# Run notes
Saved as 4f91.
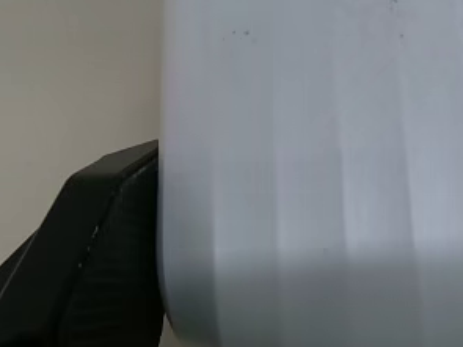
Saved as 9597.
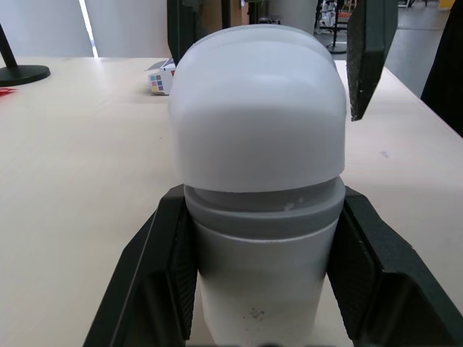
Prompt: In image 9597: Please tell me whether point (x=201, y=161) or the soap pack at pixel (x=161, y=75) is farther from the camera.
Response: soap pack at pixel (x=161, y=75)

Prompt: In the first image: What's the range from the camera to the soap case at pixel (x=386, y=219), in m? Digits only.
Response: 0.068

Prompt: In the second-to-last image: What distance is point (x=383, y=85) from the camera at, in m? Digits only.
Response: 0.071

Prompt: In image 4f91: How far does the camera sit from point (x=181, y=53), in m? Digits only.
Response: 0.086

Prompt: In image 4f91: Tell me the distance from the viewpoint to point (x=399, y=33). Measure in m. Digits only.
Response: 0.072

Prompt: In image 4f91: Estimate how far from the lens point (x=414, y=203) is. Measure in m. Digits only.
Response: 0.067

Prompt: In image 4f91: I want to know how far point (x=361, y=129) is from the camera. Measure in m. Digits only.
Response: 0.071

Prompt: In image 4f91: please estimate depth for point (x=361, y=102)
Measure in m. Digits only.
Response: 0.072

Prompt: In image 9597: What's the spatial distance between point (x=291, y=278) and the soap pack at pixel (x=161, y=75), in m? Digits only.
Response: 0.360

